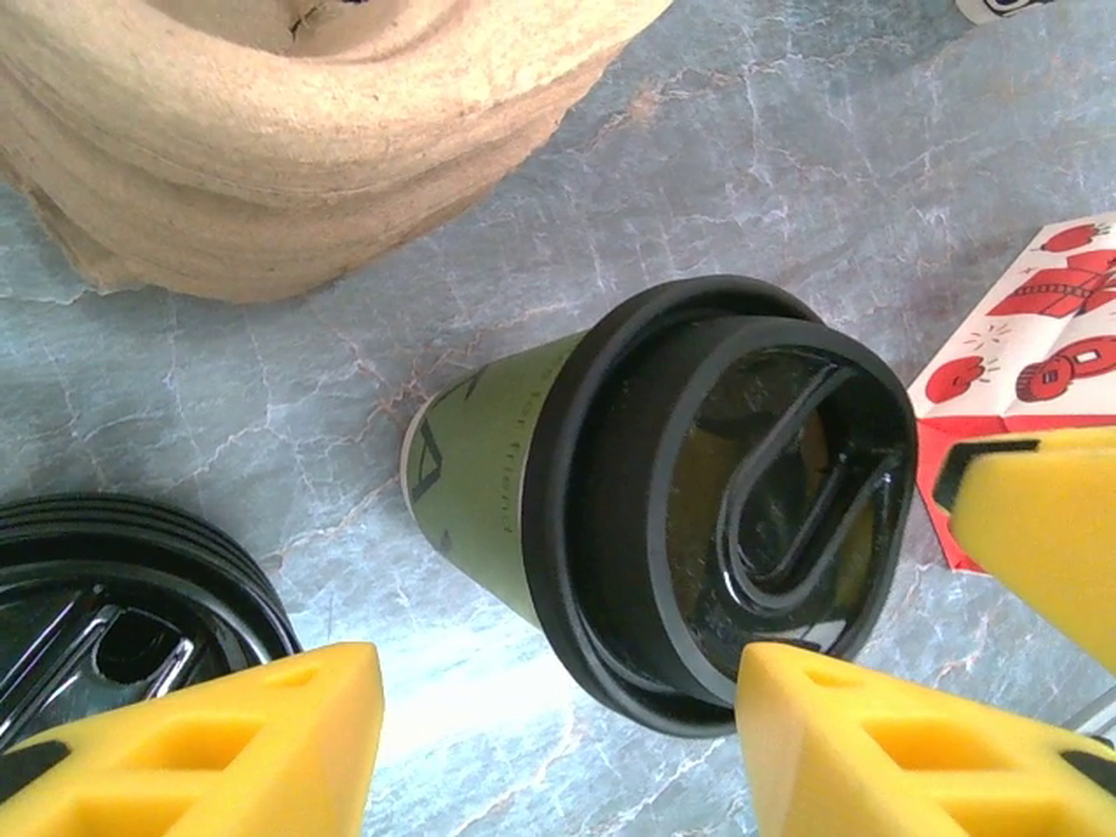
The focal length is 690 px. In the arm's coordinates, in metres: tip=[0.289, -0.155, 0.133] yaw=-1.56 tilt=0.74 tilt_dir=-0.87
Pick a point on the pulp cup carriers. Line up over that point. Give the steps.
Pulp cup carriers: pixel (299, 140)
Spot straight below the gripper: (314, 541)
Offset right in the picture ≈ -0.032 m
Offset up in the picture ≈ 0.067 m
Picture right, in the arm's axes = (cos(yaw), sin(yaw)) = (cos(-1.56), sin(-1.56)) = (0.011, -1.000)
Picture up, in the arm's axes = (-sin(yaw), cos(yaw)) = (1.000, 0.011)
Move = offset right × picture right + offset up × picture up = -0.032 × (0.011, -1.000) + 0.067 × (1.000, 0.011) = (0.067, 0.033) m
Target = tip + move = (0.289, -0.155) + (0.067, 0.033) = (0.356, -0.122) m
Distance to move = √(0.067² + 0.033²) = 0.075 m
Lined up before moving (within 0.02 m)? 0.075 ≥ 0.02, so no
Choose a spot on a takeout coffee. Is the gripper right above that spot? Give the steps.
Takeout coffee: pixel (497, 504)
Spot straight below the gripper: (314, 541)
Offset right in the picture ≈ 0.013 m
Offset up in the picture ≈ 0.018 m
Picture right, in the arm's axes = (cos(yaw), sin(yaw)) = (cos(-1.56), sin(-1.56)) = (0.011, -1.000)
Picture up, in the arm's axes = (-sin(yaw), cos(yaw)) = (1.000, 0.011)
Move = offset right × picture right + offset up × picture up = 0.013 × (0.011, -1.000) + 0.018 × (1.000, 0.011) = (0.018, -0.013) m
Target = tip + move = (0.289, -0.155) + (0.018, -0.013) = (0.307, -0.168) m
Distance to move = √(0.018² + (-0.013)²) = 0.022 m
Lined up (within 0.02 m)? 0.022 ≥ 0.02, so no
